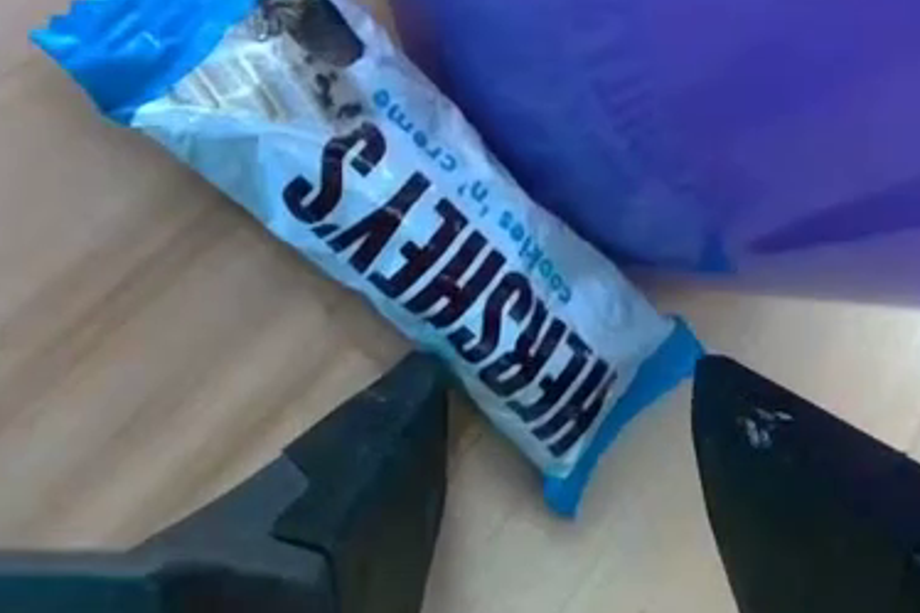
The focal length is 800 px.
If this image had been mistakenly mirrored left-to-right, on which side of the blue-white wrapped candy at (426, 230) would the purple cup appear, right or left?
left
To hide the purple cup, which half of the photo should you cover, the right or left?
right
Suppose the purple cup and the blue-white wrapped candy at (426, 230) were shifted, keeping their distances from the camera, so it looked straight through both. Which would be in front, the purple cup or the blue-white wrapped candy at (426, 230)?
the purple cup
